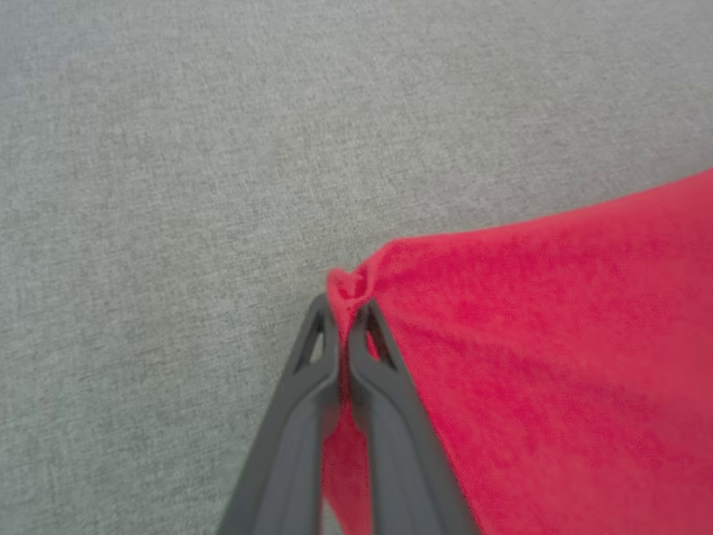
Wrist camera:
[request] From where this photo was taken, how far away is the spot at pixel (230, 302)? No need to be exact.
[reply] 0.14 m
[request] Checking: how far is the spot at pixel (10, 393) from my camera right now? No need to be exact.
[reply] 0.12 m
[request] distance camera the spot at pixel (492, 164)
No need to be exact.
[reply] 0.16 m
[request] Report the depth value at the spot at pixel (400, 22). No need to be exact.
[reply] 0.19 m
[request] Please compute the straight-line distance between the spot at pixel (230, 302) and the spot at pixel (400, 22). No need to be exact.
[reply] 0.15 m
